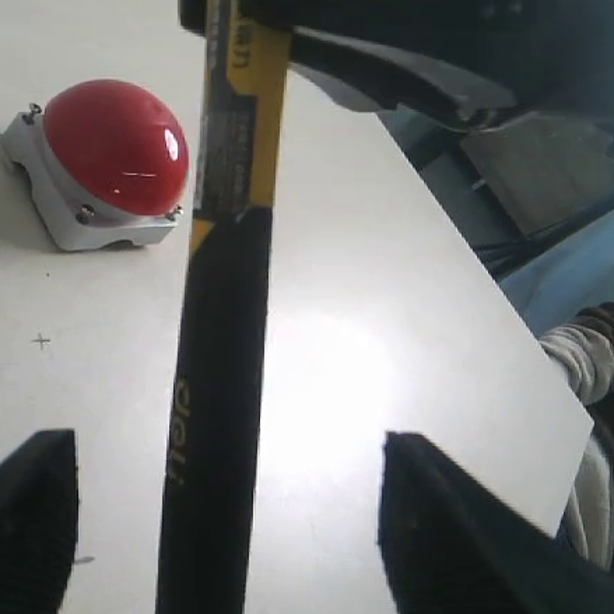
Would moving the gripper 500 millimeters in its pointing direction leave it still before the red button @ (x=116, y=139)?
no
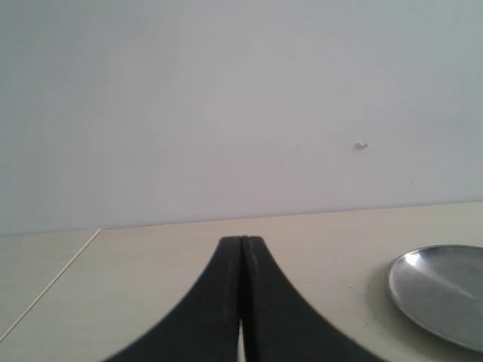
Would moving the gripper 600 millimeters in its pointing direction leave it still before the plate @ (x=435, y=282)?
no
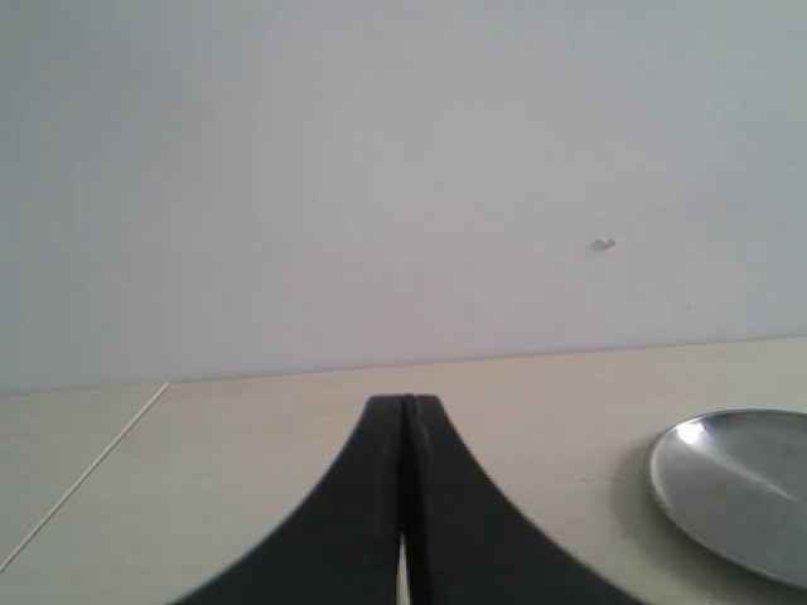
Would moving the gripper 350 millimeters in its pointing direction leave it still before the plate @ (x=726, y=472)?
no
